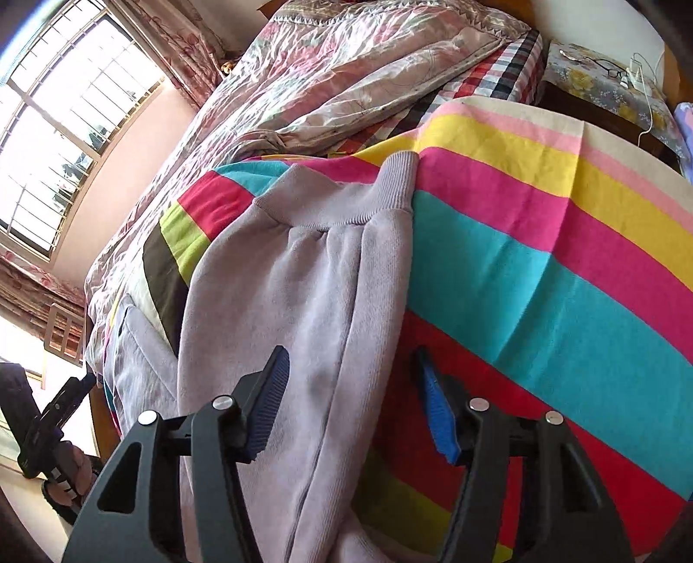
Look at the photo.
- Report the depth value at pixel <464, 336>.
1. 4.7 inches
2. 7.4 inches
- 1.
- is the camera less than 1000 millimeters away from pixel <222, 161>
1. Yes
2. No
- 1.
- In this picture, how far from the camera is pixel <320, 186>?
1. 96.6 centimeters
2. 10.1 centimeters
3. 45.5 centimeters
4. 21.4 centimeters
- 4.
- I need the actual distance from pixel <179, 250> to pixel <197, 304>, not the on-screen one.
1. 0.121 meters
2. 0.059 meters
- 1.
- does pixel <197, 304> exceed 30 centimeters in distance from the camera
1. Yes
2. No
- 2.
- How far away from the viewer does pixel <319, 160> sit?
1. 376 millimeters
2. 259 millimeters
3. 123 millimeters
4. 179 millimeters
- 2.
